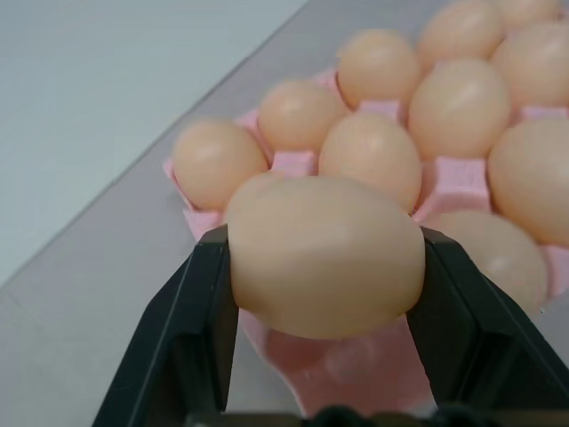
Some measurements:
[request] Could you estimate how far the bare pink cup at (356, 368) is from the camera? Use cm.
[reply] 10 cm
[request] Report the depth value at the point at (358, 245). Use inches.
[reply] 3 in
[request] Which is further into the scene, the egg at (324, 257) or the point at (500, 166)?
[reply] the point at (500, 166)
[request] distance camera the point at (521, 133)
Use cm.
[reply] 12 cm
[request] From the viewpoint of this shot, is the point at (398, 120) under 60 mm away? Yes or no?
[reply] no
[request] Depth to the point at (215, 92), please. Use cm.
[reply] 24 cm
